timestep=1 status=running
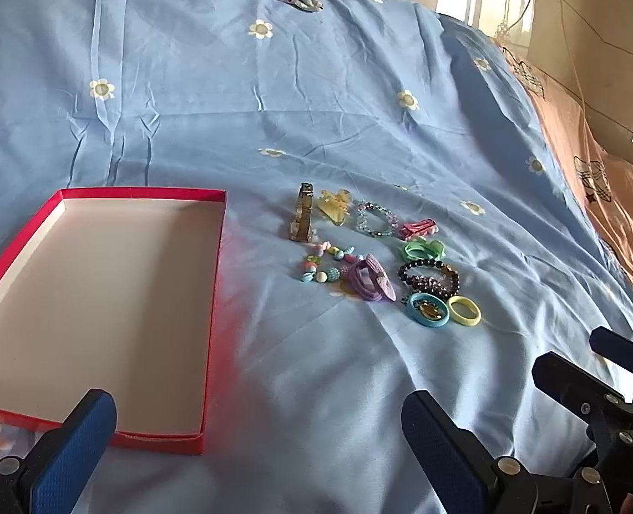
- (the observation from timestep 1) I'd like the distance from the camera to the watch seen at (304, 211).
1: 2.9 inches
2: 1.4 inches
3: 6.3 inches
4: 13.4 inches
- 4
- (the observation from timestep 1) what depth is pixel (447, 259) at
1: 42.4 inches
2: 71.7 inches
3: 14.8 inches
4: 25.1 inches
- 3
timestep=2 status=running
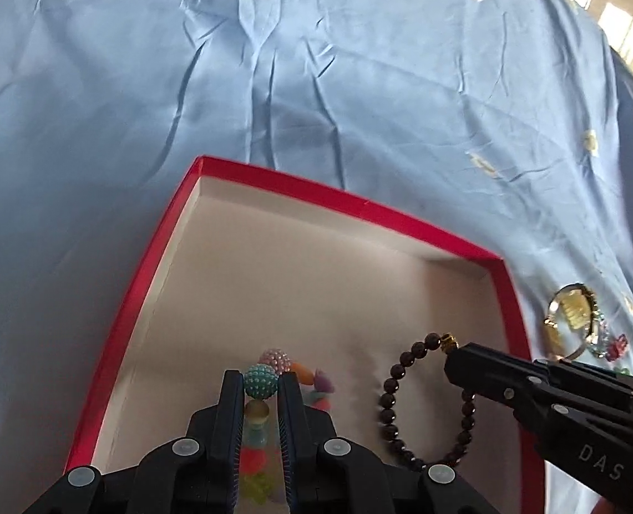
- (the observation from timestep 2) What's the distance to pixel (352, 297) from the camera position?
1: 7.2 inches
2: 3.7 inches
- 1
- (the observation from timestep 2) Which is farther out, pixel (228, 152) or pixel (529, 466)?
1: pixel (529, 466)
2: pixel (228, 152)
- 2
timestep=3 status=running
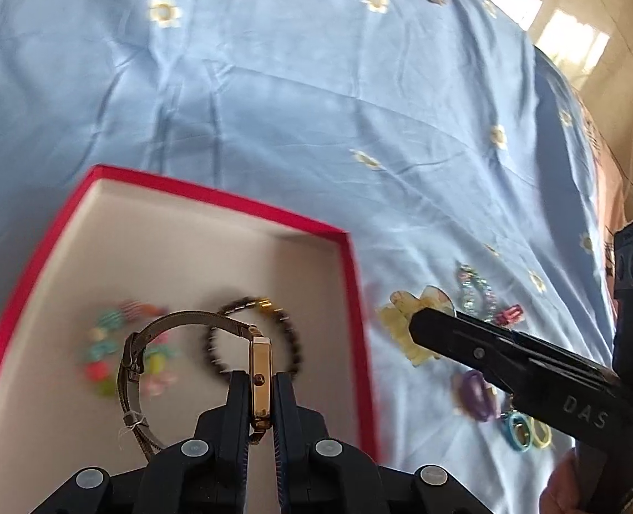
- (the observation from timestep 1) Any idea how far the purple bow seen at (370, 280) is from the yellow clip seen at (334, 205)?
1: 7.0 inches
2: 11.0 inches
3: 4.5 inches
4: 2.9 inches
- 3
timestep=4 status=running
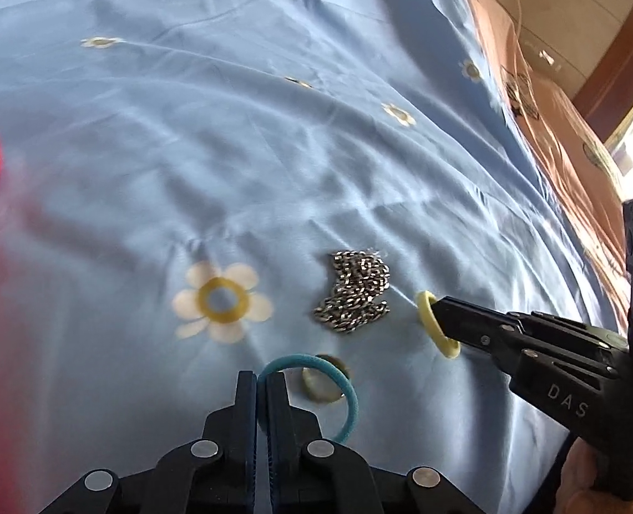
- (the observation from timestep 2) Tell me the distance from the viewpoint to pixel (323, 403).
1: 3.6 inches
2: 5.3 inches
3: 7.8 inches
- 2
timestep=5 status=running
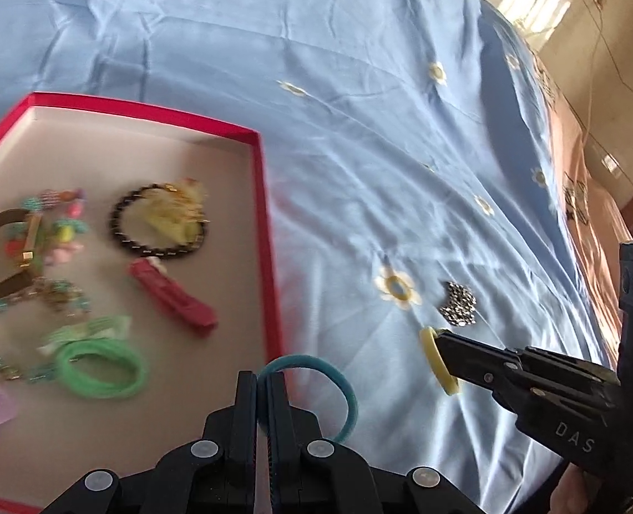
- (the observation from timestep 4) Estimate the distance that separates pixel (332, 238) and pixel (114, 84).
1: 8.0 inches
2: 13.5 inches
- 1
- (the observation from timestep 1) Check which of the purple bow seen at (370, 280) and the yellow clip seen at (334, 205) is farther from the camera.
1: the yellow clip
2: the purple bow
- 1
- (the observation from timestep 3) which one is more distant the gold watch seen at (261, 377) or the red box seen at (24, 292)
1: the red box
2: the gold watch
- 1
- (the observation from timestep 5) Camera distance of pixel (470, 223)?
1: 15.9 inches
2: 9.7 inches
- 1
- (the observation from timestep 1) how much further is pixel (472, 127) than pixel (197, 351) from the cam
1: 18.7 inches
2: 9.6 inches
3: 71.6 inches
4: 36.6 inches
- 1
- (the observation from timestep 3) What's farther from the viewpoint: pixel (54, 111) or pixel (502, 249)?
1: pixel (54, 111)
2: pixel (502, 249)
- 2
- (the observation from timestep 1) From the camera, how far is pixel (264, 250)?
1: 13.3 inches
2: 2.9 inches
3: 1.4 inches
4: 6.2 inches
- 1
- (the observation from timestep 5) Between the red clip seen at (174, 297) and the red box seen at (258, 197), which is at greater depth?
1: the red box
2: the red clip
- 1
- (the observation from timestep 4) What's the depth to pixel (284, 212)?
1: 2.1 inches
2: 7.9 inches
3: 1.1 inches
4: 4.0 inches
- 2
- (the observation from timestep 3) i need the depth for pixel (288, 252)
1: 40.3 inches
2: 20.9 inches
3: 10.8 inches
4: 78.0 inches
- 3
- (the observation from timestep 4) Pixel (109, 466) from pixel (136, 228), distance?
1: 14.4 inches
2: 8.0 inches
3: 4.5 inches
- 3
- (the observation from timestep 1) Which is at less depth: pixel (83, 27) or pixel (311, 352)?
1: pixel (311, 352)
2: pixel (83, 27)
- 1
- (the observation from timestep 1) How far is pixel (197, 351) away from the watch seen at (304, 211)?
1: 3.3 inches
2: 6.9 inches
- 2
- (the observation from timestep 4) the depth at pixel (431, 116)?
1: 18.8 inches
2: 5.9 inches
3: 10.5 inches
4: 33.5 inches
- 1
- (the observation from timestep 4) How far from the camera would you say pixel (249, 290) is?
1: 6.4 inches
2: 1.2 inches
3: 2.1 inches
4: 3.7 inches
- 1
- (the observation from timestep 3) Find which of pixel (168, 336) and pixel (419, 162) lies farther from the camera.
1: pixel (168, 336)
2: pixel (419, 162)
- 2
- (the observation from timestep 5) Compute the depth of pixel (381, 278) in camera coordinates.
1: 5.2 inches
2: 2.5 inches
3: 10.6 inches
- 3
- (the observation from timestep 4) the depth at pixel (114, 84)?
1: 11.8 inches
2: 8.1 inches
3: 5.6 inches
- 2
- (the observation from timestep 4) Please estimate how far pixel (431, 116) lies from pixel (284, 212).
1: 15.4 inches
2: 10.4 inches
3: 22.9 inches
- 1
